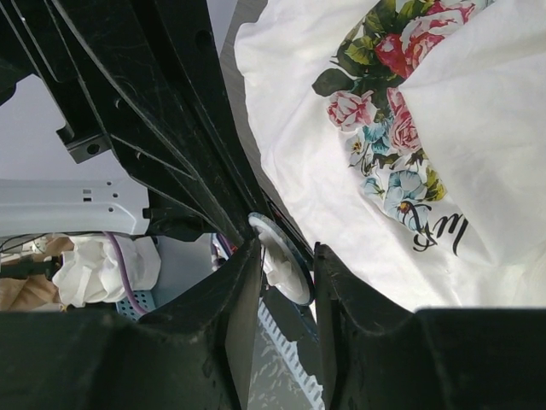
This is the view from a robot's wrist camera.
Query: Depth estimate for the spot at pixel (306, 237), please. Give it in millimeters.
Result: 446
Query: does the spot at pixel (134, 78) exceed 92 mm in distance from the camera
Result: yep
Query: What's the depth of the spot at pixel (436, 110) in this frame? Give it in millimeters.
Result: 198
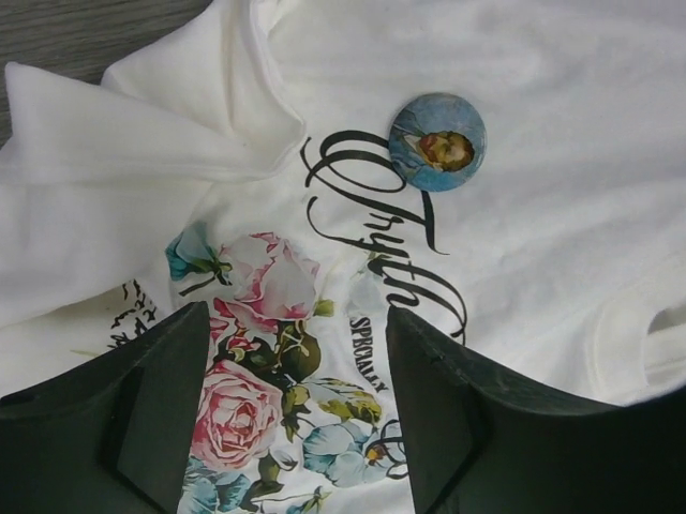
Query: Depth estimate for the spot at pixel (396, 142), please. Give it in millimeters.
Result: 219
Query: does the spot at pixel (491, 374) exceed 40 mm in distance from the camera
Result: yep
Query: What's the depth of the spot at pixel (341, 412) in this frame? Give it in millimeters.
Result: 242
